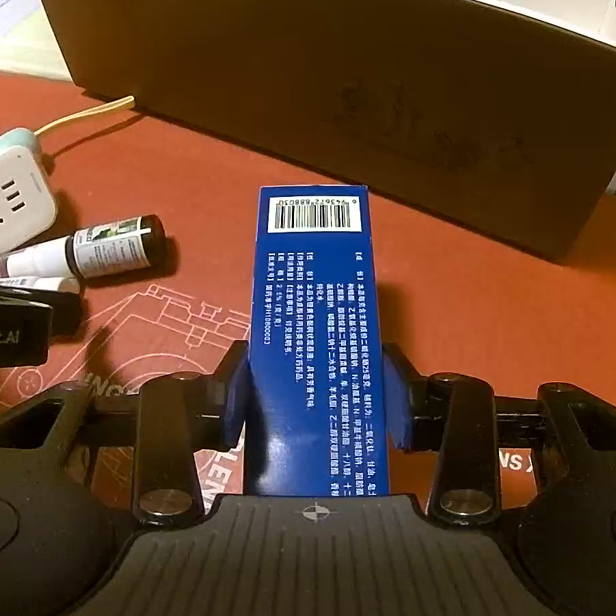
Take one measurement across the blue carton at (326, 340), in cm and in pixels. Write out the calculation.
Physical span ≈ 3.4 cm
Edge pixels: (248, 340), (380, 340)
Span in the image = 380 − 248 = 132 px
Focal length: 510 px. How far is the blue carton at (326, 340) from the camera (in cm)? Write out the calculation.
Distance from the camera = focal length × physical span / span in the image = 510 × 3.4 / 132 = 13.1 cm
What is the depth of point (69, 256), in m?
0.22
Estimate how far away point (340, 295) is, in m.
0.14
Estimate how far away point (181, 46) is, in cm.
24.4
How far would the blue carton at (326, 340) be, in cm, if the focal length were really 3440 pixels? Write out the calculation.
Distance from the camera = focal length × physical span / span in the image = 3440 × 3.4 / 132 = 88.6 cm
